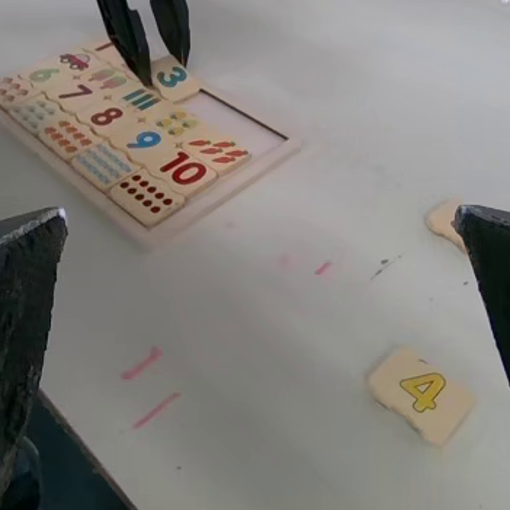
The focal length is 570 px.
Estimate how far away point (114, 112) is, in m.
0.368
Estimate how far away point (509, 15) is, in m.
0.476
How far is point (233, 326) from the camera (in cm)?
25.3
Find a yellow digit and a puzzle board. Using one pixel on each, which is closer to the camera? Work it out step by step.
Yellow digit: at (429, 385), depth ≈ 23.0 cm
Puzzle board: at (157, 156), depth ≈ 33.5 cm
Comparison: 23.0 < 33.5
Answer: yellow digit
